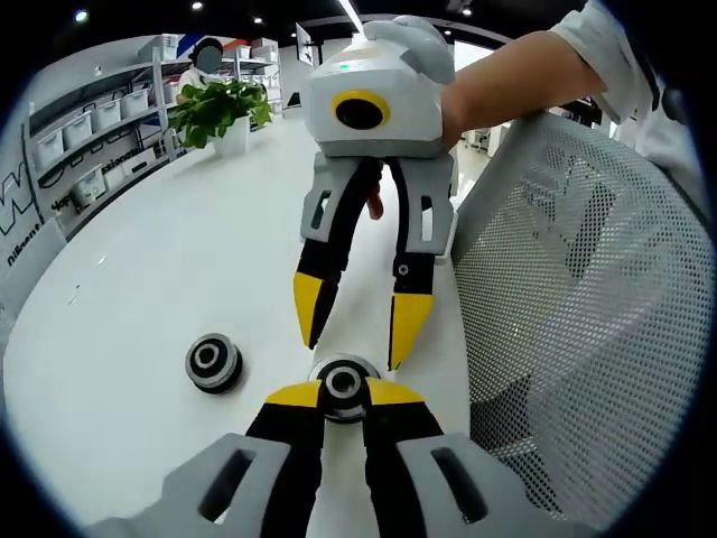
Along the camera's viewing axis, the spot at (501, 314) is 18.0 cm out.
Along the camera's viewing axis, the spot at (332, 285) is 15.0 cm out.
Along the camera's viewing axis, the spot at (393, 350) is 12.9 cm out.
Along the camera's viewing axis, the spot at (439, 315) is 18.0 cm out.
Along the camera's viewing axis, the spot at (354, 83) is 8.0 cm out.
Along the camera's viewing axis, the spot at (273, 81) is 292.8 cm out.
